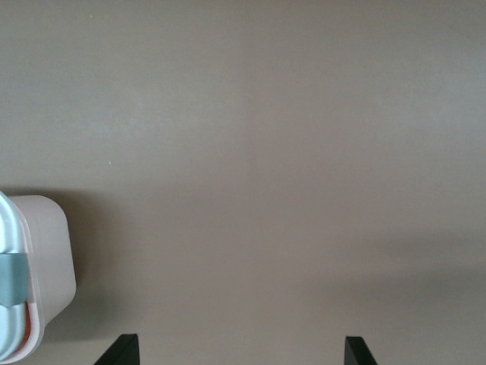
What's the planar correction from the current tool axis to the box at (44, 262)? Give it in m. left 0.295 m / down 0.037 m
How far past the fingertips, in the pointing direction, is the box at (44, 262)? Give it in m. 0.314 m
